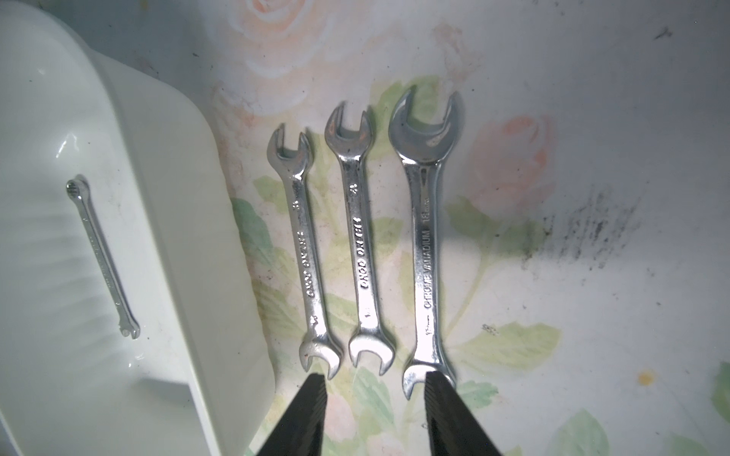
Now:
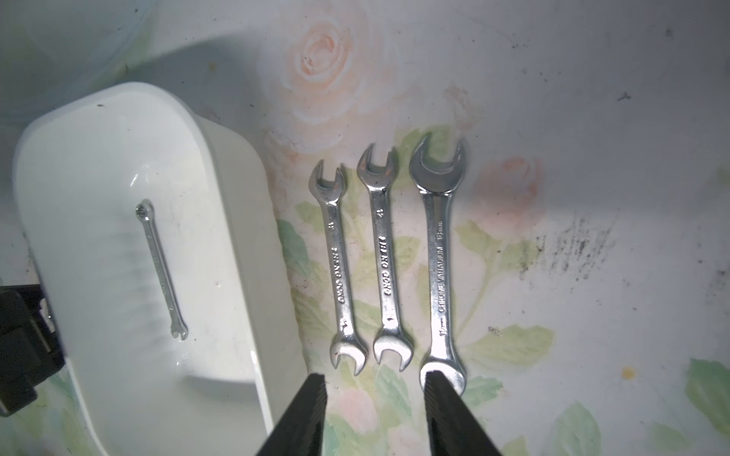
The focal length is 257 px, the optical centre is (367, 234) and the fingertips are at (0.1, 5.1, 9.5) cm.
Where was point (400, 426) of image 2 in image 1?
[381, 434]
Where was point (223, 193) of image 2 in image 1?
[136, 161]
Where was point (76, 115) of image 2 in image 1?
out of view
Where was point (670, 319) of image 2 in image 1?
[701, 316]
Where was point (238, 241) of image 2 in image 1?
[163, 224]
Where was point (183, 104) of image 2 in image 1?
[78, 39]
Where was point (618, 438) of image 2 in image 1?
[629, 450]
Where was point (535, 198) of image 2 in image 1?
[543, 168]
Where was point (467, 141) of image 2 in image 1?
[461, 97]
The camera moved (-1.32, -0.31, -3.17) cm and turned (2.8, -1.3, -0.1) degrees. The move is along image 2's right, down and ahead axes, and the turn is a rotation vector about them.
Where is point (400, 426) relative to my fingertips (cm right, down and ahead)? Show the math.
Match in image 1: (381, 434)
Lens distortion: small
With the camera's turn undone = (381, 434) rotated by (-2.8, 1.3, 0.1) degrees = (387, 455)
Disparity in y = 455 - 426 = 29 px
Pixels from centre = 455 - 234 = 221 px
Depth = (focal length * move down - pixels from centre * move ahead) / disparity = (257 * (-0.31) - 221 * (-3.17)) / 29 = (-79.67 - (-700.57)) / 29 = 620.9 / 29 = 21.4 cm
Right of the camera ~ 2.7 cm
Down from the camera ~ 14.9 cm
From the fingertips = (right, down, depth) - fingertips = (2.7, 14.9, 21.4) - (0.1, 5.1, 9.5) = (2.6, 9.8, 11.9) cm
Between the fingers? no
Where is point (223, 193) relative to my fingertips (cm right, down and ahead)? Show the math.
Match in image 1: (136, 161)
Lens distortion: small
With the camera's turn undone = (136, 161) rotated by (-2.8, 1.3, 0.1) degrees = (149, 175)
Disparity in x = 149 - 223 = -74 px
Pixels from centre = 149 - 367 = -218 px
Depth = (focal length * move right - pixels from centre * move ahead) / disparity = (257 * (-1.32) - (-218) * (-3.17)) / (-74) = (-339.24 - 691.06) / (-74) = -1030.3 / (-74) = 13.9 cm
Right of the camera = (x - centre x) * depth / focal length = (223 - 367) * 13.9 / 257 = -7.8 cm
Down from the camera = (y - centre y) * depth / focal length = (193 - 234) * 13.9 / 257 = -2.2 cm
From the fingertips = (right, down, depth) - fingertips = (-7.8, -2.2, 13.9) - (0.1, 5.1, 9.5) = (-7.9, -7.3, 4.4) cm
Between the fingers? no
